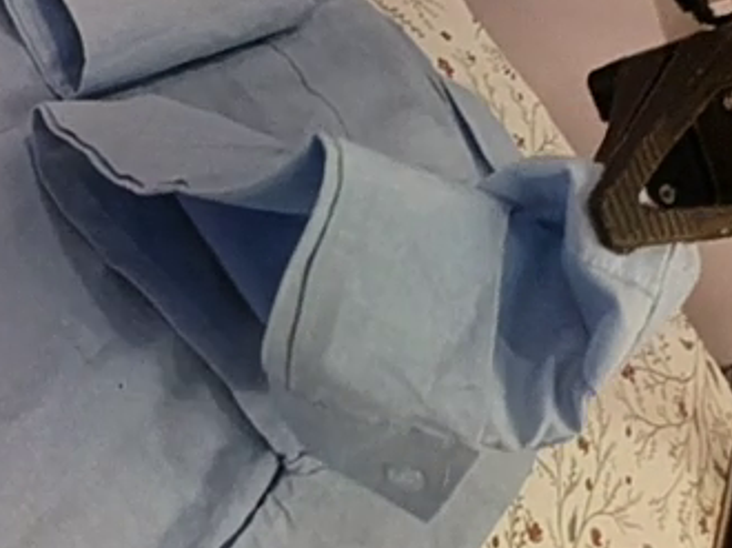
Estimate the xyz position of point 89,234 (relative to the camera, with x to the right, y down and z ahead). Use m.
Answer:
(-0.100, -0.014, 0.262)

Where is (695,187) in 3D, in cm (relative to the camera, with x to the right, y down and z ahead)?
(10.4, -2.7, 22.2)

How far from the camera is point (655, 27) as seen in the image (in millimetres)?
582

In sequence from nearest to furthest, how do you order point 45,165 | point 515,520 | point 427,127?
point 45,165
point 515,520
point 427,127

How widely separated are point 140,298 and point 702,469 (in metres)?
0.441

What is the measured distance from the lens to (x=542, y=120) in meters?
0.587

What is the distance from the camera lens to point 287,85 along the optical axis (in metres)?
0.378

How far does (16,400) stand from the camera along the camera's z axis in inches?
8.77

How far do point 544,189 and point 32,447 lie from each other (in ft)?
0.568

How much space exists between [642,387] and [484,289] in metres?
0.359

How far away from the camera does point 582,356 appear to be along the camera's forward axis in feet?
0.644

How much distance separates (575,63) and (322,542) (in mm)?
497

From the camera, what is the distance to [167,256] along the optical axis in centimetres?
27.0

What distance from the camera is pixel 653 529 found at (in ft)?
1.438

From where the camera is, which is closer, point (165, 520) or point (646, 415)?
point (165, 520)

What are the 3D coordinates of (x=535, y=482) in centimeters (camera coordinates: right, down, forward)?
(8.9, 11.1, 38.4)

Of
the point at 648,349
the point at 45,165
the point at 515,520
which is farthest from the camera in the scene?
the point at 648,349

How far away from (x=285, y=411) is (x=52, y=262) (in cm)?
9.9

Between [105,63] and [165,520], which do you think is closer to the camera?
[165,520]

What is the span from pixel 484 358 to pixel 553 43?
0.507m

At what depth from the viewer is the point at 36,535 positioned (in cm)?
20.7

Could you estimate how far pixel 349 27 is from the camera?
0.424 meters

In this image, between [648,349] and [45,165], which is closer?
[45,165]
